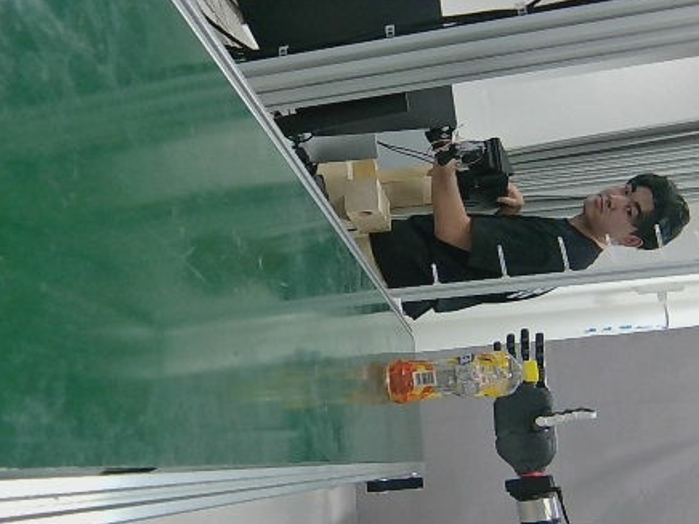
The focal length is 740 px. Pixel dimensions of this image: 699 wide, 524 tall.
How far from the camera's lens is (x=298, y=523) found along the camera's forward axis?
4.107 feet

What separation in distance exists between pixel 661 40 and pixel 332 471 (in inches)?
20.01

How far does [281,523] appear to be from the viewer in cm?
115.9

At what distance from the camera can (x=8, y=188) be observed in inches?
9.00

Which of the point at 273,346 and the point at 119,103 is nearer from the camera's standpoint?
the point at 119,103

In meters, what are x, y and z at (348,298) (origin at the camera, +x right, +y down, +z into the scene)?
(-0.001, 0.043, 0.865)

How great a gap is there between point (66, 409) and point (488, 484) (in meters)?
1.586

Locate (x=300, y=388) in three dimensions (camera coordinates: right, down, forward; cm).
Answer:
(-3.9, 10.0, 58.3)

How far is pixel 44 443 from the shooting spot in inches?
9.31

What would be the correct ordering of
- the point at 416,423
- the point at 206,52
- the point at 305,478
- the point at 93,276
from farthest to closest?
the point at 416,423
the point at 305,478
the point at 206,52
the point at 93,276

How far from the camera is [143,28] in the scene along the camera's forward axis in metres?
0.348

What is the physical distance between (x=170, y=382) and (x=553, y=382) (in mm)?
1535

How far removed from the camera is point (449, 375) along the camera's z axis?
1230 millimetres

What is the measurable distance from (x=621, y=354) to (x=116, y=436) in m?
1.616

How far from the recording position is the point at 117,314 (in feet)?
0.957

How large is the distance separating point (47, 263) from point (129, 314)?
60 millimetres

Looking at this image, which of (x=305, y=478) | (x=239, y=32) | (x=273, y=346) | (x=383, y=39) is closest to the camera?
(x=273, y=346)

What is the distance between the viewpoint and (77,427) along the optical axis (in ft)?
0.840

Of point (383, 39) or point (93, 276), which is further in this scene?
point (383, 39)

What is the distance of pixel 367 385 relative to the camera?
3.063 feet

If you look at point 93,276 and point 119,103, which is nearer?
point 93,276

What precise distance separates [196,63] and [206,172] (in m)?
0.064

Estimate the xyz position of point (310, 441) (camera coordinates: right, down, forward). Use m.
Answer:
(-0.032, 0.145, 0.599)
